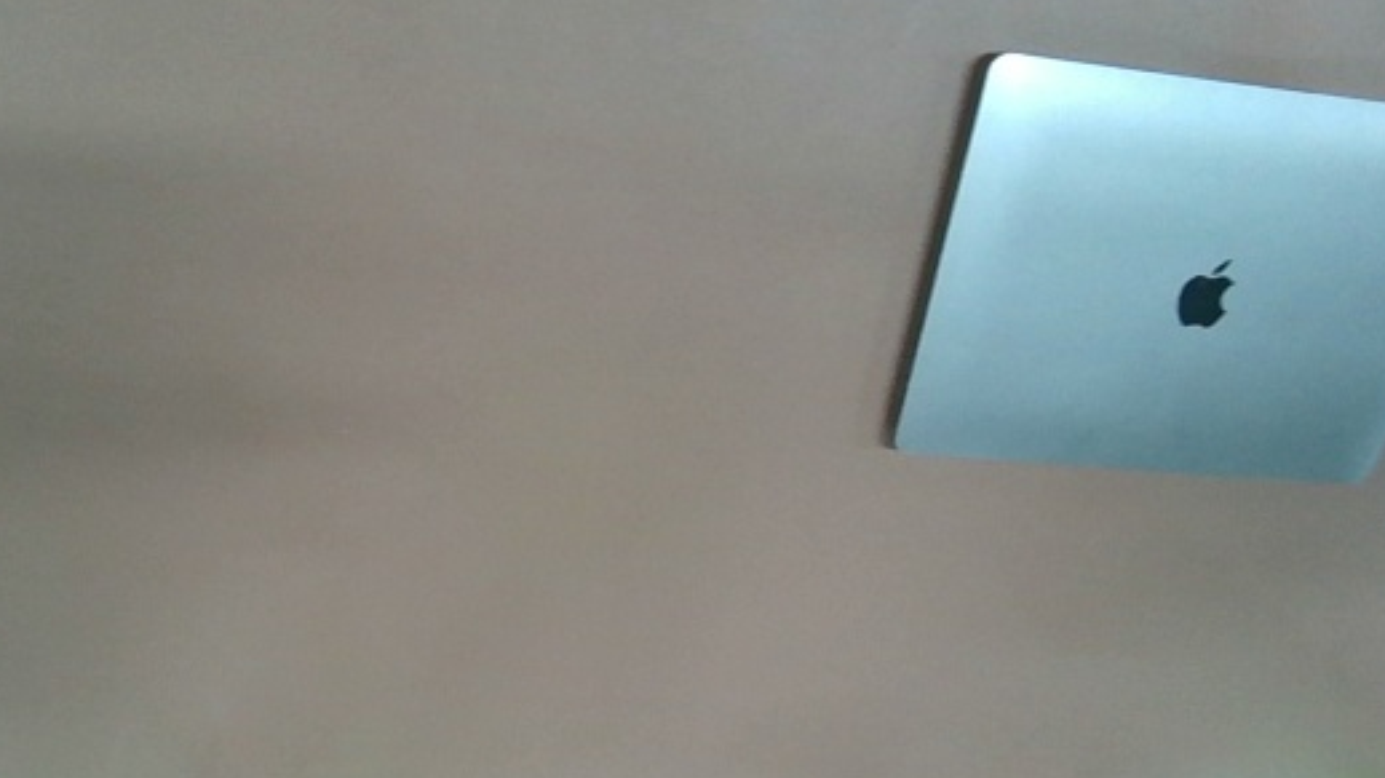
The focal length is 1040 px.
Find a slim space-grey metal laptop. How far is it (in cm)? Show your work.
Position in the image: (1180, 271)
Edges: (1148, 467), (1199, 80)
Size in pixels = sqrt((1199 - 1148)^2 + (467 - 80)^2) = 390 px
Physical size ≈ 21.3 cm
Distance from the camera = focal length * physical size / size in pixels = 1040 * 21.3 / 390 = 56.8 cm
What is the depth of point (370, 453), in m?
0.552
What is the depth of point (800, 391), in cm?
56.3
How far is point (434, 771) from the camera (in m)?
0.643
